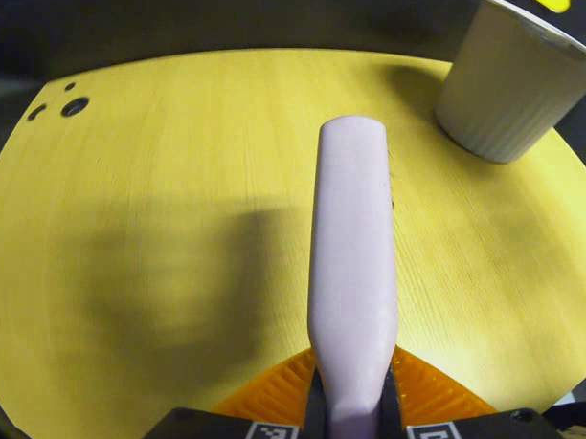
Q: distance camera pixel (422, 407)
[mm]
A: ~81 millimetres
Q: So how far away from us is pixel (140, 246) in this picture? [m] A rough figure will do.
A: ~0.27 metres
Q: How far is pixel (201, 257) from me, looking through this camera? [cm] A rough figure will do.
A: ~27 centimetres
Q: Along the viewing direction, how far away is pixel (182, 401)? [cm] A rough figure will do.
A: ~20 centimetres
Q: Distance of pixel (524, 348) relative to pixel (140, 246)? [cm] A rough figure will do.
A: ~41 centimetres
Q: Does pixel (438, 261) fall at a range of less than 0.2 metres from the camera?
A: No
